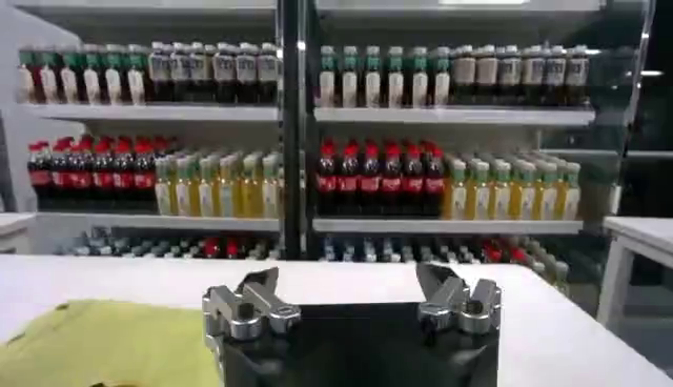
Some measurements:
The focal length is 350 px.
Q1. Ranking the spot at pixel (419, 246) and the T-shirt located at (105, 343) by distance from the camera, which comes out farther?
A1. The spot at pixel (419, 246) is more distant.

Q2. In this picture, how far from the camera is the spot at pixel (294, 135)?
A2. Roughly 103.3 cm from the viewpoint.

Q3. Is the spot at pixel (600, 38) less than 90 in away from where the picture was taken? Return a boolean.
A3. true

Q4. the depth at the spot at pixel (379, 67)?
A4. Estimated at 112.6 cm.

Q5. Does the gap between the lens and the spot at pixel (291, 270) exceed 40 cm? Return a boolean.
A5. true

